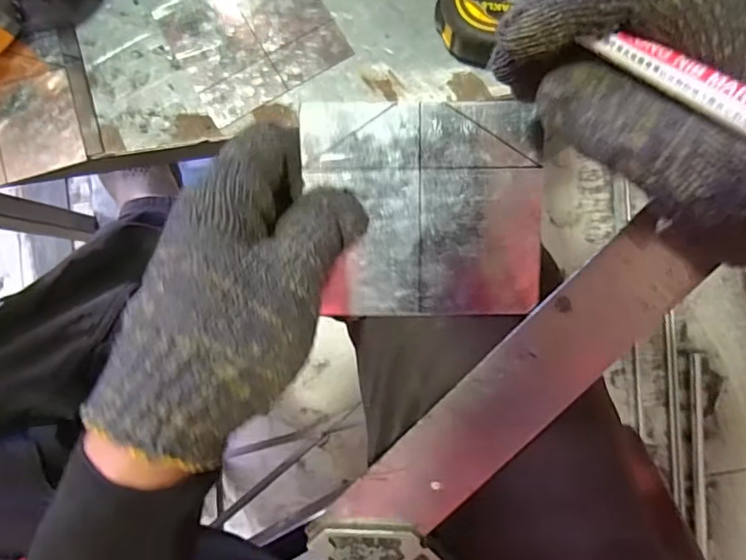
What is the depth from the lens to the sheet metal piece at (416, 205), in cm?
24.6
